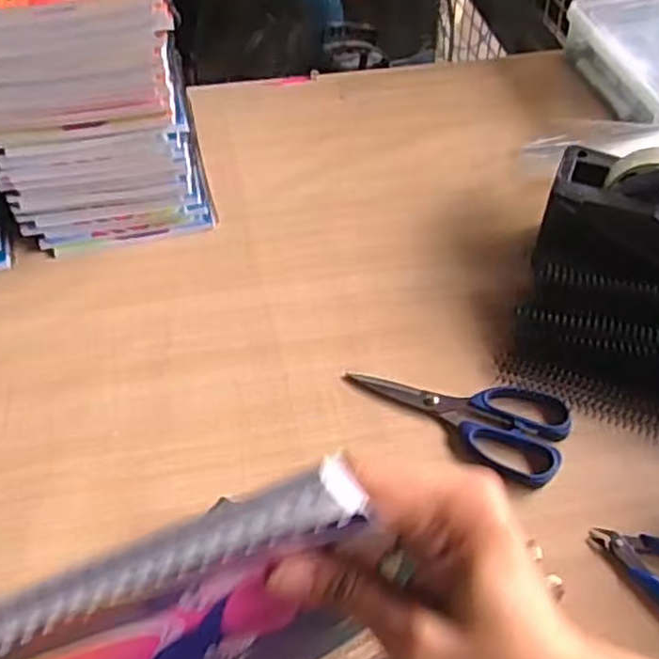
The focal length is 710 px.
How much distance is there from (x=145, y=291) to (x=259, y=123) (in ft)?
0.93

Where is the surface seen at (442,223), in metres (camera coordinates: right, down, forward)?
(0.112, -0.104, 0.709)

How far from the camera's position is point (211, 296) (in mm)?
653

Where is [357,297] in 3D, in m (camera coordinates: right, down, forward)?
(0.026, -0.028, 0.646)

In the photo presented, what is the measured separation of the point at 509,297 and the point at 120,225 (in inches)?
14.53

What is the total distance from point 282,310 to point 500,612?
449 millimetres

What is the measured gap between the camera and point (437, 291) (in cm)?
64.5

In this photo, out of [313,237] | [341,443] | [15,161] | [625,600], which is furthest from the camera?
[313,237]

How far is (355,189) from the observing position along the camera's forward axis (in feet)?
2.47

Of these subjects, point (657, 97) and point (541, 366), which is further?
point (657, 97)

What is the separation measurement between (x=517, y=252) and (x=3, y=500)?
1.556 ft

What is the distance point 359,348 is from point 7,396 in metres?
0.29

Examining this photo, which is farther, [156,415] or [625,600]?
[156,415]

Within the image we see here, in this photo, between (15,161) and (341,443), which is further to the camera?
(15,161)

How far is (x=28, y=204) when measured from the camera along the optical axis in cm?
67.2

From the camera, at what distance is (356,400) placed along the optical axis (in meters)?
0.57

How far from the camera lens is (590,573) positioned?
0.47 m

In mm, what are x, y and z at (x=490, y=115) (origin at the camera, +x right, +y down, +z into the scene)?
(193, -254, 860)

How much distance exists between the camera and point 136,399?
0.58 m

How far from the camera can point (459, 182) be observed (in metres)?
0.76

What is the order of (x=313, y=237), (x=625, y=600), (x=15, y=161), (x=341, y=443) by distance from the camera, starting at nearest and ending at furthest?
(x=625, y=600) < (x=341, y=443) < (x=15, y=161) < (x=313, y=237)

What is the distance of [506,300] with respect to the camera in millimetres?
627

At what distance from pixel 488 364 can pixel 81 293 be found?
1.207ft
